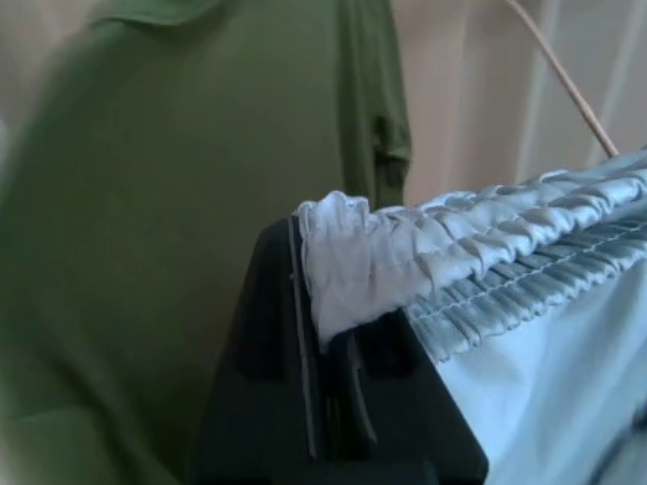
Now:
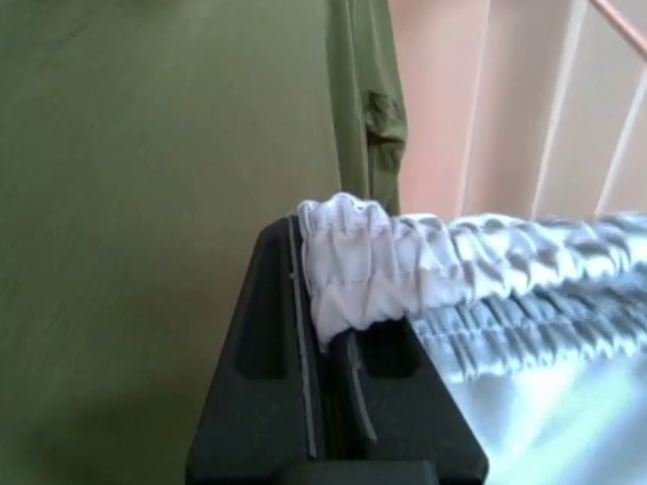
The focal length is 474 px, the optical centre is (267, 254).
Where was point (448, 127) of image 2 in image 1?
[433, 148]
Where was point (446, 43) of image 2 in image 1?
[431, 73]
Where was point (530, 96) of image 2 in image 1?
[506, 121]
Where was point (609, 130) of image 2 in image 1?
[579, 152]
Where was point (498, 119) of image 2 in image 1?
[478, 141]
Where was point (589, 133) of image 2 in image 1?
[560, 154]
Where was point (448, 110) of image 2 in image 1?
[433, 133]
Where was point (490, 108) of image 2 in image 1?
[471, 131]
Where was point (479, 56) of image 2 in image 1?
[460, 85]
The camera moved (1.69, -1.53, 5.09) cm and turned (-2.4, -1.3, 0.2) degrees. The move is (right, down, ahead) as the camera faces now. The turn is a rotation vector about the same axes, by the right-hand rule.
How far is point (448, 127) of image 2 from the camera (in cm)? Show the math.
In image 1: (433, 148)
Lens distortion: small
With the camera's turn undone = (433, 148) rotated by (2.4, 1.3, -0.2) degrees = (447, 125)
Shift in y = 125 - 127 = -2 px, too small to triangulate
Depth ≈ 60.8 cm
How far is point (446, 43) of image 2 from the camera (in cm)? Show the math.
In image 1: (431, 73)
Lens distortion: small
With the camera's turn undone = (431, 73) rotated by (2.4, 1.3, -0.2) degrees = (445, 48)
Shift in y = 48 - 43 = 5 px, too small to triangulate
Depth ≈ 54.4 cm
